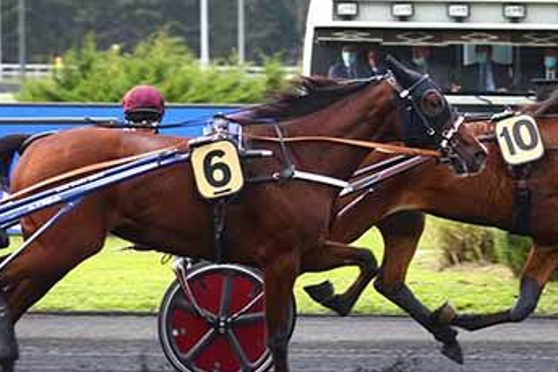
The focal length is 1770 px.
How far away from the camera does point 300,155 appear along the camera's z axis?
8582mm

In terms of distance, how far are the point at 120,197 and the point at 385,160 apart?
1.61 meters

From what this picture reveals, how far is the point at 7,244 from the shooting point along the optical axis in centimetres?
868

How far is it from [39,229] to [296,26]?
62.2 metres

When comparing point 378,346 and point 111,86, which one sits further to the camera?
point 111,86

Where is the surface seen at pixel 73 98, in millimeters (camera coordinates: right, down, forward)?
(-2556, -1091, 22076)

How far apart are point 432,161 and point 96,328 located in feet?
10.9

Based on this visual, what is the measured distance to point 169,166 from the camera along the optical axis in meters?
8.41

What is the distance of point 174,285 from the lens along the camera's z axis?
30.9ft

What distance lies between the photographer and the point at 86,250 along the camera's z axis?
8.37 metres

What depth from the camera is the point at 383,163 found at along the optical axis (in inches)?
366

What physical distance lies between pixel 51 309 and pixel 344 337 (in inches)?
98.4

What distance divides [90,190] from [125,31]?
6192 centimetres

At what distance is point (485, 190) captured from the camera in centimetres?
993

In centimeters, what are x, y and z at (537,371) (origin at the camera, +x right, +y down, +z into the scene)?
(148, 106, 1003)

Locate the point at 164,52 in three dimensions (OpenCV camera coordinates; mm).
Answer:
(-1543, -1795, 23897)

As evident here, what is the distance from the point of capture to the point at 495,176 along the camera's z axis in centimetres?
994

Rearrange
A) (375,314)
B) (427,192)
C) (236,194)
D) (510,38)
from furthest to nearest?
(510,38) > (375,314) > (427,192) > (236,194)

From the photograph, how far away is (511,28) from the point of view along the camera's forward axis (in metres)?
18.7

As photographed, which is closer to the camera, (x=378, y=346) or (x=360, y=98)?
(x=360, y=98)

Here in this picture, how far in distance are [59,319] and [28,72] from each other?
119ft

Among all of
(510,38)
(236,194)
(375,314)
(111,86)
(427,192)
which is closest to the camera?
(236,194)

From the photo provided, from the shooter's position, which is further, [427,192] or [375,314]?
[375,314]
